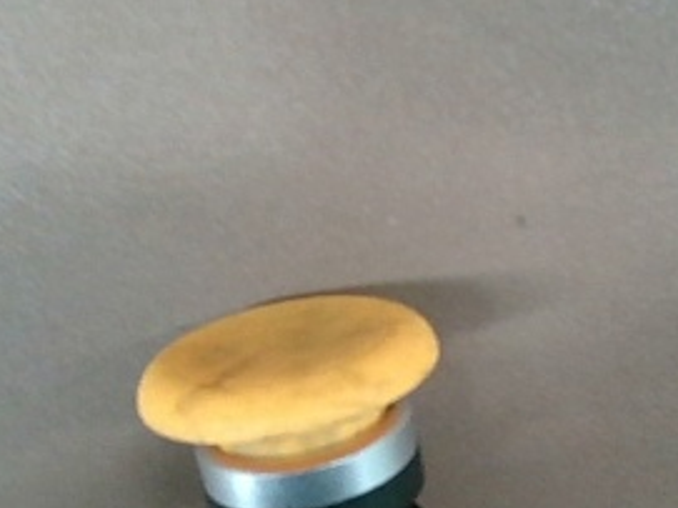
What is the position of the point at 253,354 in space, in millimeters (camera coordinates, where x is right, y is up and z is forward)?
(-11, -13, 124)

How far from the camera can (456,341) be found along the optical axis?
0.14 meters

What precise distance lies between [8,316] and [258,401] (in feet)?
0.16

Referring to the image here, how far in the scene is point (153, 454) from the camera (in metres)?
0.15

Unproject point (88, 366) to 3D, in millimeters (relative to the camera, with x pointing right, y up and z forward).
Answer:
(-37, -17, 146)

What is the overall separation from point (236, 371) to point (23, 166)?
0.04 m

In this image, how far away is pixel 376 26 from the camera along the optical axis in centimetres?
13.4

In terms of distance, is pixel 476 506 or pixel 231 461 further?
pixel 476 506

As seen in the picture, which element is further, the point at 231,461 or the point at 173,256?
the point at 173,256

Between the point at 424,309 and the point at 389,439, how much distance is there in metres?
0.03

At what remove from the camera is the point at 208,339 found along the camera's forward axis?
0.432 ft

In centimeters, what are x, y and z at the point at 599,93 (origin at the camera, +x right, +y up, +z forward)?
(3.6, 2.2, 13.3)

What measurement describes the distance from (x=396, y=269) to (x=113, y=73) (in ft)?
0.15

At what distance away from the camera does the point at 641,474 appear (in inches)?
5.64

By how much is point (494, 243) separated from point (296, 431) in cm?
4.2

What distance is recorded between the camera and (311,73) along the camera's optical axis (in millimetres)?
136

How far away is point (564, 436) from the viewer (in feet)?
0.47

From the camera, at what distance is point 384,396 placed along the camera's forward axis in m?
0.12

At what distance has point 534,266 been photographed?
138 millimetres

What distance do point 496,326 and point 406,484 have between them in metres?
0.03
